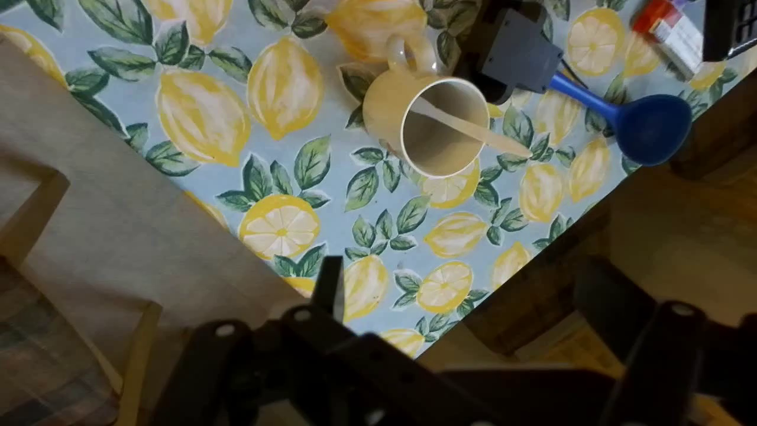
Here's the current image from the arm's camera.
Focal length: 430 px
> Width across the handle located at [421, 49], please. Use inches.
Approx. 1.2 in
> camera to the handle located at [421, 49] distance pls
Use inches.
Approx. 13.5 in
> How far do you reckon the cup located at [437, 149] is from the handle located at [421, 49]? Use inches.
Approx. 3.6 in
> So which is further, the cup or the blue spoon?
The blue spoon
